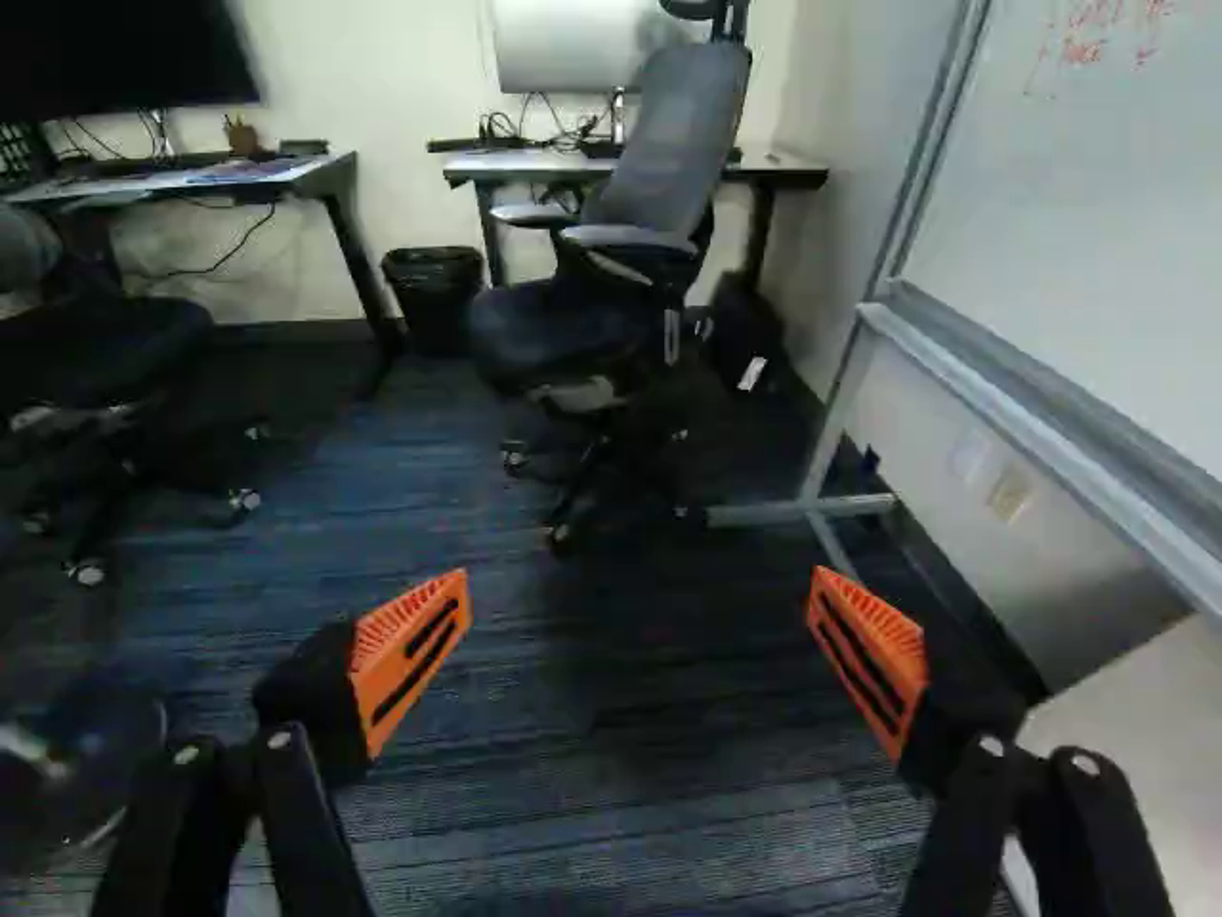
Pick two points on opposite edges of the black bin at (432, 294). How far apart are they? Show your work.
Real span ≈ 43.1 cm
Edges: (432, 247), (432, 354)
Apparent span = 354 − 247 = 107 px
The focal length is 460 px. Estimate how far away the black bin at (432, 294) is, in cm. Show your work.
Depth = focal length × real span ÷ apparent span = 460 × 43.1 ÷ 107 = 185.3 cm
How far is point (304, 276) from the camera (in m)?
1.97
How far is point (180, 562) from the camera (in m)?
1.19
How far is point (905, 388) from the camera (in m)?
1.23
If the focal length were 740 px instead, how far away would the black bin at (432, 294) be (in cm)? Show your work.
Depth = focal length × real span ÷ apparent span = 740 × 43.1 ÷ 107 = 298.1 cm
